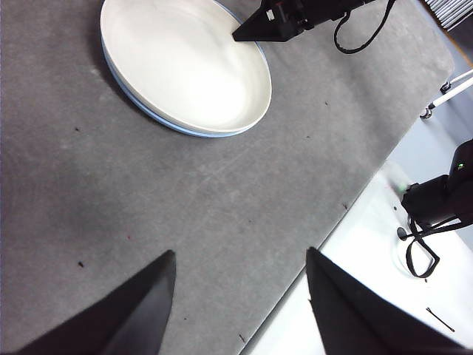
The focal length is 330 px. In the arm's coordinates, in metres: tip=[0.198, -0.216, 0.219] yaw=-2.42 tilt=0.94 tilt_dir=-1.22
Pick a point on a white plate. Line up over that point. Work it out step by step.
White plate: pixel (185, 66)
Where the gripper would land: (140, 315)
Error right in the image ≈ 0.012 m
Error up in the image ≈ 0.269 m
Image right, in the arm's axes = (cos(yaw), sin(yaw)) = (cos(-2.42), sin(-2.42)) = (-0.751, -0.661)
Image up, in the arm's axes = (-sin(yaw), cos(yaw)) = (0.661, -0.751)
Move = error right × image right + error up × image up = 0.012 × (-0.751, -0.661) + 0.269 × (0.661, -0.751) = (0.169, -0.210) m
New position = tip + move = (0.198, -0.216) + (0.169, -0.210) = (0.367, -0.426) m
Length of the move = √(0.169² + (-0.210)²) = 0.270 m
Lined up already (within 0.02 m)? 0.270 ≥ 0.02, so no
